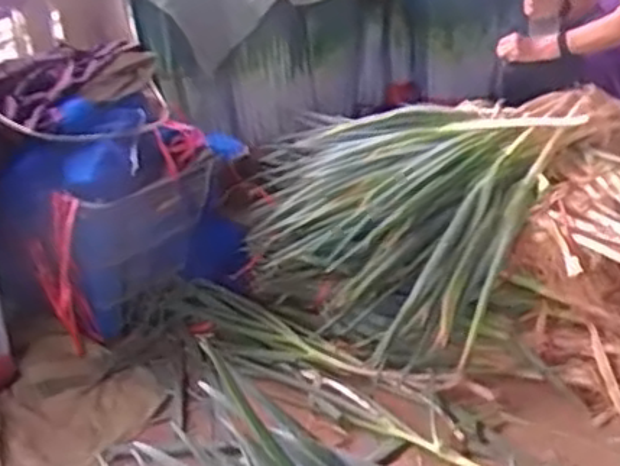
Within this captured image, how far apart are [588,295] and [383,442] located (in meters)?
0.497

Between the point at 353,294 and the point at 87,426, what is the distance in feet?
1.761

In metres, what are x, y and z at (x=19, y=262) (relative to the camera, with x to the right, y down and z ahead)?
(-0.502, 0.051, 1.457)

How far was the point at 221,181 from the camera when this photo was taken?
5.651 feet

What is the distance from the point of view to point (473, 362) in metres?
1.622

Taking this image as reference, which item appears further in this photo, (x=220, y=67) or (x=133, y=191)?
(x=220, y=67)

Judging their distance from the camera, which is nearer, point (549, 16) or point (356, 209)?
point (356, 209)

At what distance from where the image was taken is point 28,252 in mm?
1447

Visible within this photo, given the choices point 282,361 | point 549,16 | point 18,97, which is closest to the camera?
point 18,97

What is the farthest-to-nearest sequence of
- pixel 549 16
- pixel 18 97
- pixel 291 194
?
pixel 549 16, pixel 291 194, pixel 18 97

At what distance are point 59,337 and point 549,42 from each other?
1.333m

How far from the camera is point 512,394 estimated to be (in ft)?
5.164

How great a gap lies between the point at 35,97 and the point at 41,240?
0.792ft

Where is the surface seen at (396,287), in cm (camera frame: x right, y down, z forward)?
(17.0, 10.6, 165.6)

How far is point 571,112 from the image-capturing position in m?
1.754

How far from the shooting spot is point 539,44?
82.11 inches

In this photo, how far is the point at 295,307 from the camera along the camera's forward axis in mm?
1753

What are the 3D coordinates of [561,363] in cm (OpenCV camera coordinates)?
(48.9, 25.4, 164.4)

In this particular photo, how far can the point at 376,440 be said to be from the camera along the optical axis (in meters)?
1.480

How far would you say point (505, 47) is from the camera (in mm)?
2059

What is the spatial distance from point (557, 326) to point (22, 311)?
3.336ft

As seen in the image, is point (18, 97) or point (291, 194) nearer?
point (18, 97)

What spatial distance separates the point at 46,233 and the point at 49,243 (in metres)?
0.018
